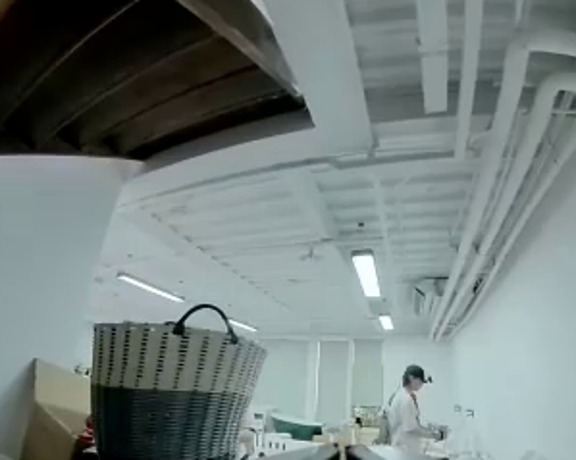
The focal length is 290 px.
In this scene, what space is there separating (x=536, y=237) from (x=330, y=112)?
1724 millimetres

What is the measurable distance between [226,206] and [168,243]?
953 mm

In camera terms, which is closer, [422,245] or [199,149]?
[199,149]

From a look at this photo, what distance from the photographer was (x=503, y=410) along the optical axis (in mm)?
1890

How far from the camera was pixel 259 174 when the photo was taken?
190.4cm

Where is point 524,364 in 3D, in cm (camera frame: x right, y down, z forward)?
(185.8, 99.0, 165.0)

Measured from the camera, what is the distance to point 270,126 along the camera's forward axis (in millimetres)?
1686

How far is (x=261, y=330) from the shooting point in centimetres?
513.3

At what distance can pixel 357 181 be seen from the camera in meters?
2.226

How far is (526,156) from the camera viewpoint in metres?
1.185

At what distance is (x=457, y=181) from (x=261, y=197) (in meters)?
1.575

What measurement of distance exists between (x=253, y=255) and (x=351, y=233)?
1.275 m

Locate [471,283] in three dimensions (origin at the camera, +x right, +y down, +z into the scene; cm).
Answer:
(185.9, 48.9, 256.9)

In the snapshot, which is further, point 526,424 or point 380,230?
point 380,230

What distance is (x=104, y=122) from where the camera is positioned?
1.437m

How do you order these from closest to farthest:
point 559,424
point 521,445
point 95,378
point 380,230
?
point 95,378 < point 559,424 < point 521,445 < point 380,230

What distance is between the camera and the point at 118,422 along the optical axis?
488 mm

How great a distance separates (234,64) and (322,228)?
156.1 centimetres

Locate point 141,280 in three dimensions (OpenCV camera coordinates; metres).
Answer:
(-2.108, 0.642, 4.020)

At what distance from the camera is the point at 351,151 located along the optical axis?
1.605 m

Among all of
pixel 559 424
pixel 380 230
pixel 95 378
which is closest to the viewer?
pixel 95 378

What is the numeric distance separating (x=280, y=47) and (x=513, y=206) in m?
1.790

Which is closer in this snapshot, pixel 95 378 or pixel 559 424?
pixel 95 378
